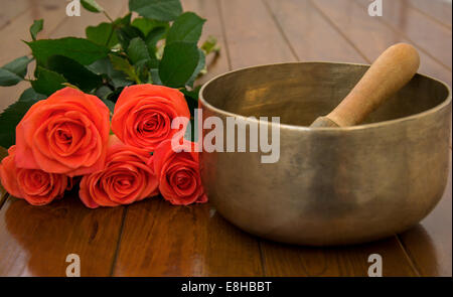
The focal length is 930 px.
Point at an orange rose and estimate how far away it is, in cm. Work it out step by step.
Pixel: (63, 134)
Edges: (16, 153), (109, 116)
Size in pixels = √((109 − 16)² + (153 − 116)²) = 100 px
Physical size ≈ 6.9 cm
Depth = focal length × physical size / size in pixels = 930 × 6.9 / 100 = 64.2 cm
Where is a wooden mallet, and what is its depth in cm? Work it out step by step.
Pixel: (374, 87)
Edges: (310, 126), (416, 49)
Size in pixels = √((416 − 310)² + (126 − 49)²) = 131 px
Physical size ≈ 8.6 cm
Depth = focal length × physical size / size in pixels = 930 × 8.6 / 131 = 61.1 cm
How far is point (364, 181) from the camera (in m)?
0.547
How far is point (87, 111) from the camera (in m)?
0.645
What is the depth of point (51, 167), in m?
0.643
